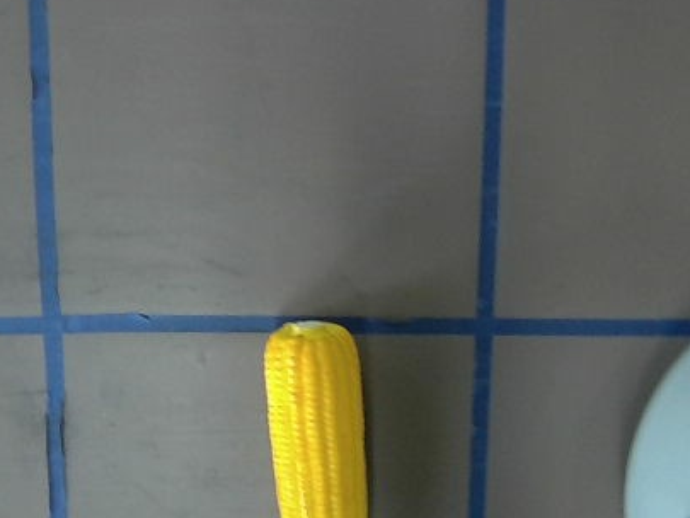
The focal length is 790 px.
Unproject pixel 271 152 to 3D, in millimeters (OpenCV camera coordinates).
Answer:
(-40, -58, 426)

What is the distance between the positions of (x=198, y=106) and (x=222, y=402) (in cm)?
16.5

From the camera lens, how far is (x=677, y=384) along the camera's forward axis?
403 millimetres

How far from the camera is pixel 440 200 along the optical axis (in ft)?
1.428

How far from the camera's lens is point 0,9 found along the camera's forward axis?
40.8cm

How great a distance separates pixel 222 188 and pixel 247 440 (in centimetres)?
14.4

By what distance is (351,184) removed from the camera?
16.96 inches

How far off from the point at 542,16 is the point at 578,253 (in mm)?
130

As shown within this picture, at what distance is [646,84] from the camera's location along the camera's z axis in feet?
1.425

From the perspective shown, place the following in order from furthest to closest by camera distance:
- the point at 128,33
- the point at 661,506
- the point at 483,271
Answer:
the point at 483,271, the point at 128,33, the point at 661,506

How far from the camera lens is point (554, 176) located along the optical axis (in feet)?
1.435

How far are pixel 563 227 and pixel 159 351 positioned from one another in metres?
0.235

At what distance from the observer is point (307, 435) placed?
399 millimetres

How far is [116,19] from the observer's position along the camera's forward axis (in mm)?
412

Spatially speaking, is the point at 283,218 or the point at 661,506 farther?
the point at 283,218

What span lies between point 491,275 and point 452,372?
2.33 inches

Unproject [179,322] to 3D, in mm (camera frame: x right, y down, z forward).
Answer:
(-92, 36, 435)

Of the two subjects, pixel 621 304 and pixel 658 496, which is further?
pixel 621 304

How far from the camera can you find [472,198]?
436mm

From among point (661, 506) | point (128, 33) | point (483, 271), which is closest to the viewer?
point (661, 506)

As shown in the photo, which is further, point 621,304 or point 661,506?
point 621,304

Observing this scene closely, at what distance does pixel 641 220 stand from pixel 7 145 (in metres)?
0.348

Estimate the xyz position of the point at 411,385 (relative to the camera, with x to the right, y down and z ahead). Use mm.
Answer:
(38, 72, 448)
